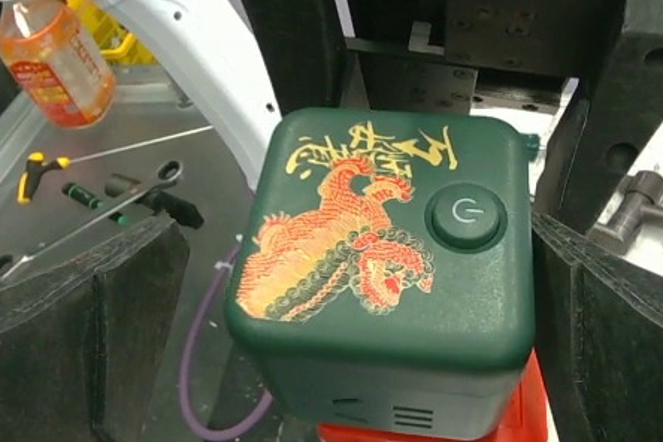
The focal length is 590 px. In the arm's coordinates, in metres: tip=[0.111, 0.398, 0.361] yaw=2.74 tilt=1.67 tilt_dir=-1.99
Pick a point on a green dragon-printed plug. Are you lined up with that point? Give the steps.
Green dragon-printed plug: pixel (378, 305)
Where the gripper would land if lowered straight down: (347, 228)
Error right in the picture ≈ 0.011 m
Error up in the picture ≈ -0.039 m
Picture right, in the arm's axes = (cos(yaw), sin(yaw)) = (cos(2.74), sin(2.74)) = (-0.920, 0.391)
Picture up, in the arm's axes = (-sin(yaw), cos(yaw)) = (-0.391, -0.920)
Move = error right × picture right + error up × picture up = 0.011 × (-0.920, 0.391) + (-0.039) × (-0.391, -0.920) = (0.005, 0.040) m
Target = tip + move = (0.111, 0.398) + (0.005, 0.040) = (0.116, 0.438) m
Distance to move = √(0.005² + 0.040²) = 0.040 m
Lined up (within 0.02 m)? 0.040 ≥ 0.02, so no
